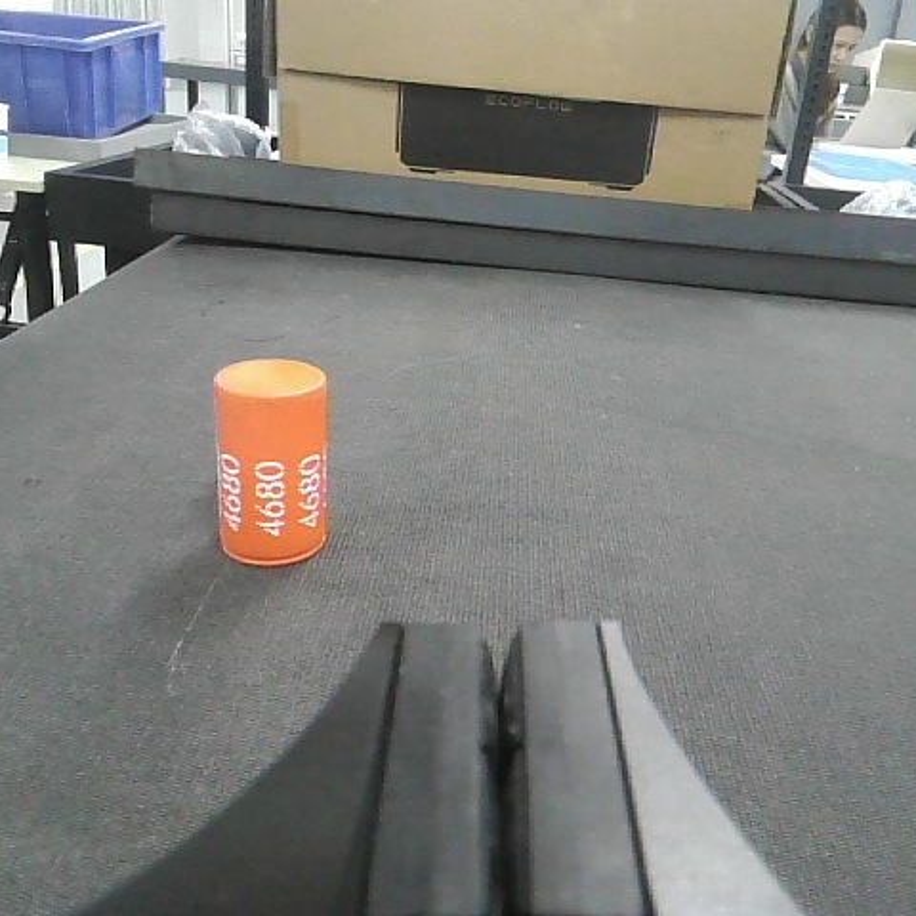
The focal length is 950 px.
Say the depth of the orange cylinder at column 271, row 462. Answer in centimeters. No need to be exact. In this image, the depth of the orange cylinder at column 271, row 462 is roughly 39 centimeters.
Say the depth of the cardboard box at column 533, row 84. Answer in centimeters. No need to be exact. In this image, the depth of the cardboard box at column 533, row 84 is roughly 87 centimeters.
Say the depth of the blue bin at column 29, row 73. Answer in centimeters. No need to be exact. In this image, the depth of the blue bin at column 29, row 73 is roughly 142 centimeters.
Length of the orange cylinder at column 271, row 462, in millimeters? The overall length of the orange cylinder at column 271, row 462 works out to 89 millimeters.
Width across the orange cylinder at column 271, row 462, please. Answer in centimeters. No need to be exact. The real width of the orange cylinder at column 271, row 462 is roughly 4 centimeters.
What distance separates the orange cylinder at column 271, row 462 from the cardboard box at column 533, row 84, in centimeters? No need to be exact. Between the orange cylinder at column 271, row 462 and the cardboard box at column 533, row 84, the distance is 59 centimeters.
